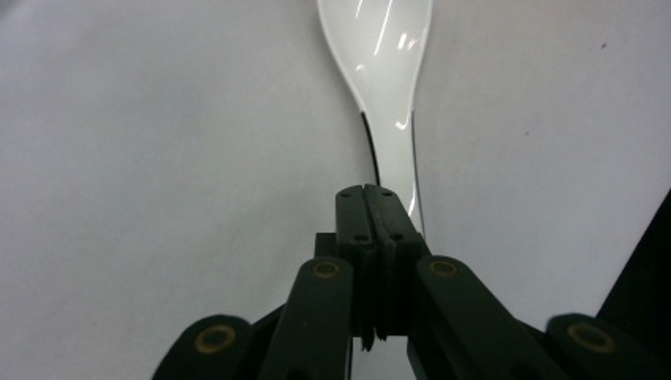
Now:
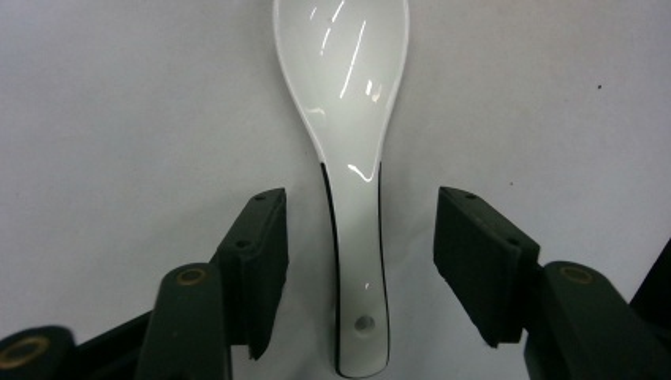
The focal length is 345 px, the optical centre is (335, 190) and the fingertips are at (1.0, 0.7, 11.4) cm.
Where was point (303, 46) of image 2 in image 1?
[342, 7]
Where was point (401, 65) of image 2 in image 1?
[428, 15]
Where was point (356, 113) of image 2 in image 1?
[391, 65]
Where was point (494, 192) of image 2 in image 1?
[511, 141]
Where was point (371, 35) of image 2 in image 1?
out of view
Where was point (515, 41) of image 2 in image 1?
[525, 7]
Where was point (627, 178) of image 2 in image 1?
[632, 127]
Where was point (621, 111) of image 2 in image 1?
[624, 68]
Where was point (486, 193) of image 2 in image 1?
[504, 143]
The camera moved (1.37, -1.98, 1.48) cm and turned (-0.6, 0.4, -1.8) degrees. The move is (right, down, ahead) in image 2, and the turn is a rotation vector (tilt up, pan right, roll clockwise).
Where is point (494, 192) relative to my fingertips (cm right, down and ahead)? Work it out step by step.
In image 1: (511, 141)
Lens distortion: small
Corrected for the turn = (511, 141) rotated by (0.6, -0.4, 1.8) degrees = (510, 143)
Shift in y = 143 − 192 = -49 px
Pixels from centre = 143 − 190 = -47 px
Depth = (focal length × move down − pixels from centre × move ahead) / shift = (345 × (-1.98) − (-47) × 1.48) / (-49) = (-683.1 − (-69.56)) / (-49) = -613.54 / (-49) = 12.5 cm
Right of the camera = (x − centre x) × depth / focal length = (494 − 335) × 12.5 / 345 = 5.8 cm
Down from the camera = (y − centre y) × depth / focal length = (192 − 190) × 12.5 / 345 = 0.1 cm
From the fingertips = (right, down, depth) − fingertips = (5.8, 0.1, 12.5) − (1.0, 0.7, 11.4) = (4.8, -0.6, 1.1) cm
Would closing now pinch that exact spot? maybe
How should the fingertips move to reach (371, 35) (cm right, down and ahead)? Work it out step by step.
In image 1: out of view, so can't triangulate
Depth ≈ 12.3 cm
Right of the camera = (x − centre x) × depth / focal length = (371 − 335) × 12.3 / 345 = 1.3 cm
Down from the camera = (y − centre y) × depth / focal length = (35 − 190) × 12.3 / 345 = -5.5 cm
From the fingertips = (right, down, depth) − fingertips = (1.3, -5.5, 12.3) − (1.0, 0.7, 11.4) = (0.3, -6.2, 0.9) cm
Would closing now pinch that exact spot? no
